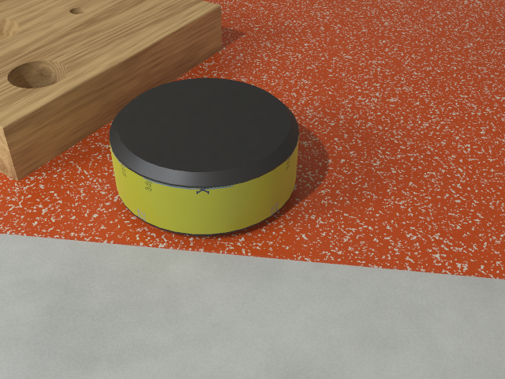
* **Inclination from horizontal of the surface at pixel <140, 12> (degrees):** 0
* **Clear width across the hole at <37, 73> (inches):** 1.2
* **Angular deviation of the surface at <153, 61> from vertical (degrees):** 0
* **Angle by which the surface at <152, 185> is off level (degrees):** 90
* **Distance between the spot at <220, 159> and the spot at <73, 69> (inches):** 4.5
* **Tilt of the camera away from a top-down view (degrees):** 51
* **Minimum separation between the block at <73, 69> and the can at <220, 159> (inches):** 1.3
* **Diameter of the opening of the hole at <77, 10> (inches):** 0.4
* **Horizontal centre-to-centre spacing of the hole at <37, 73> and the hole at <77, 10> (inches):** 3.2
